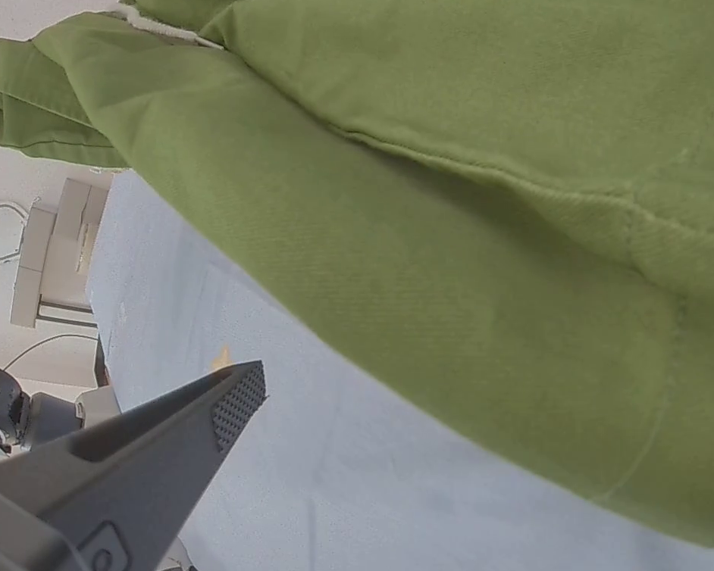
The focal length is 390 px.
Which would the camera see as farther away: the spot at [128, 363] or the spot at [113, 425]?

That's the spot at [128, 363].

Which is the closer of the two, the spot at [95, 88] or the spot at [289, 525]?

the spot at [95, 88]

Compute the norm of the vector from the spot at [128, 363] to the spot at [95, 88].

Roughly 38.2 cm in a straight line.

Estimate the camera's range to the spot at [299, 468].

I'd estimate 16.9 cm.

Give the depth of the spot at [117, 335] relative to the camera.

50.4 cm, roughly.

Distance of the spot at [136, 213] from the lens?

The spot at [136, 213] sits about 51.8 cm away.

